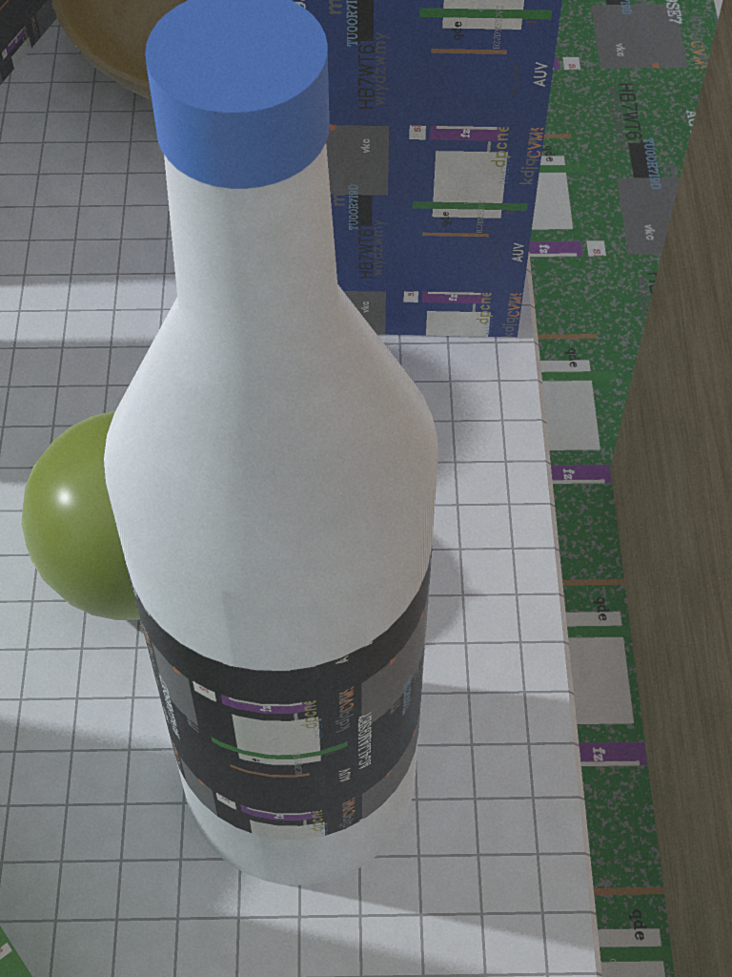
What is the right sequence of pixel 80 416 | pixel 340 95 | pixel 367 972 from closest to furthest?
pixel 367 972, pixel 340 95, pixel 80 416

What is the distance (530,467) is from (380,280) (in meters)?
0.09

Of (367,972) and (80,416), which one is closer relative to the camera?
(367,972)

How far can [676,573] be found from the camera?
1.26 m

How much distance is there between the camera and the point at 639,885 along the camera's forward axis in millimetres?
1328

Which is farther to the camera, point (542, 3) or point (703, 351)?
point (703, 351)

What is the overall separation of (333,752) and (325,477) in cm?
11.3

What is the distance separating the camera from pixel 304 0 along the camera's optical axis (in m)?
0.47

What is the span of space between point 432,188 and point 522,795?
21.1 centimetres

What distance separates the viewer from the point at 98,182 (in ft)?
2.13

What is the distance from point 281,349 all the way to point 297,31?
0.06 m

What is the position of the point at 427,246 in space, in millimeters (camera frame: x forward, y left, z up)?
(560, -23, 89)

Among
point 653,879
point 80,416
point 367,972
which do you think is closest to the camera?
point 367,972

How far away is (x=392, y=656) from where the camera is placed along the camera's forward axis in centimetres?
37.8

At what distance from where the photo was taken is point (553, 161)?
181.2cm

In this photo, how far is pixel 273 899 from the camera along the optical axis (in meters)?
0.48

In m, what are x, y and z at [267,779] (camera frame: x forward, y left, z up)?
(0.412, 0.027, -0.079)

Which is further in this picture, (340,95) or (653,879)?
(653,879)

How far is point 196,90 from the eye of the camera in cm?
24.6

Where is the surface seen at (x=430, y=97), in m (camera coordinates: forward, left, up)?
(0.501, -0.021, 0.128)

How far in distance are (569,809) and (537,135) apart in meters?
0.22

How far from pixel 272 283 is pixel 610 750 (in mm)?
1178

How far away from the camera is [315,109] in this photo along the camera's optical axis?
252 millimetres
